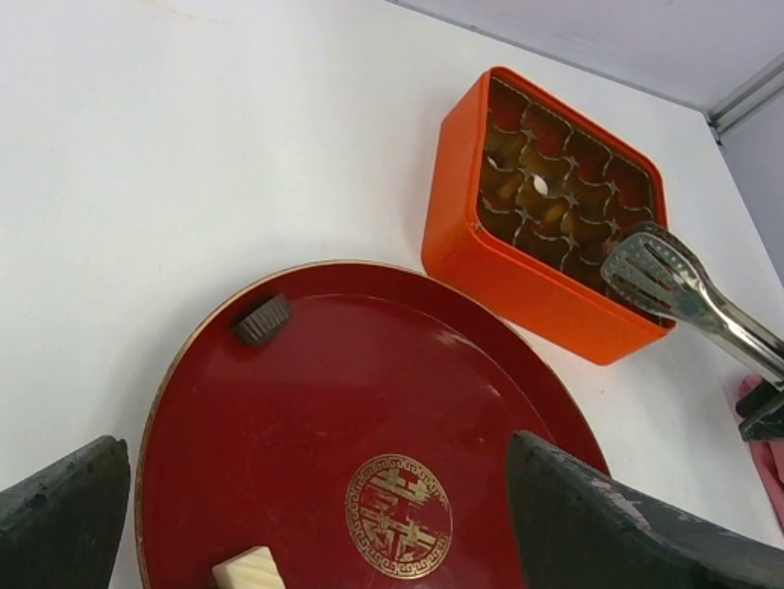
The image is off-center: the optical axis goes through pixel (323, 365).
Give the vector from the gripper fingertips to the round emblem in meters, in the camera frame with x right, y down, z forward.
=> (0.042, 0.057, 0.218)
